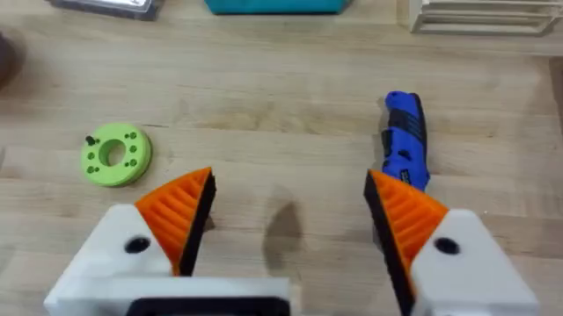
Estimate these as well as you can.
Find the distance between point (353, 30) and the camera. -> 48.8 centimetres
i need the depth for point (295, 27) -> 49.7 centimetres
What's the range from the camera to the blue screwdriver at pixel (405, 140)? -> 39.3 centimetres
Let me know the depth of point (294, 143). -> 43.9 centimetres
